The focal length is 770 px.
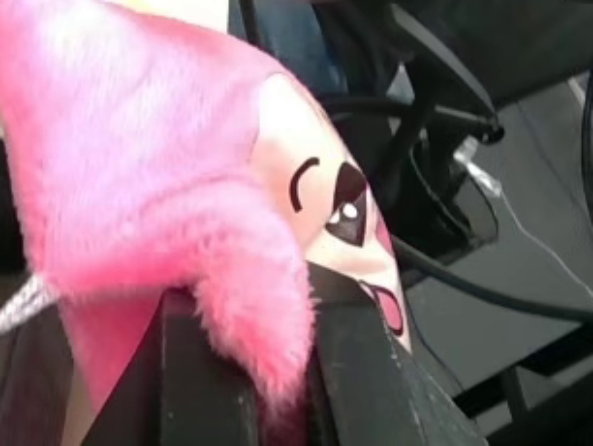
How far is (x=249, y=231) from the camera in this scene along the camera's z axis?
77 millimetres

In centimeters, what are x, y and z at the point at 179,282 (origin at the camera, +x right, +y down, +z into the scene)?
(-1.2, 0.6, 7.8)

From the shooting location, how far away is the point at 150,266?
0.081 meters

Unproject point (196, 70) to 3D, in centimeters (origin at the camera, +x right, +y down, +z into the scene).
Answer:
(-1.4, -2.1, 10.4)

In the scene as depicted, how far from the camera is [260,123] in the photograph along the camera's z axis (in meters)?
0.103

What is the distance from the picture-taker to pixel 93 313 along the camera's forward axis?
8.6 centimetres

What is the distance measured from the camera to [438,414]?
0.223 ft

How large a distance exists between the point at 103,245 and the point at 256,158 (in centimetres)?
2.4

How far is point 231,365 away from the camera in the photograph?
0.067 m

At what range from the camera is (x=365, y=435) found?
0.205 ft

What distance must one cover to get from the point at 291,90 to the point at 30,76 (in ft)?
0.124

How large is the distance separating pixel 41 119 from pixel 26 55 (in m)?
0.010

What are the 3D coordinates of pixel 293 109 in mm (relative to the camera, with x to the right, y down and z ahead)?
(-1, -16, 110)

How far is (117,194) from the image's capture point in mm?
90

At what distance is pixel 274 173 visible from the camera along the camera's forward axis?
0.100 meters

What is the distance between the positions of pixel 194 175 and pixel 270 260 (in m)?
0.024
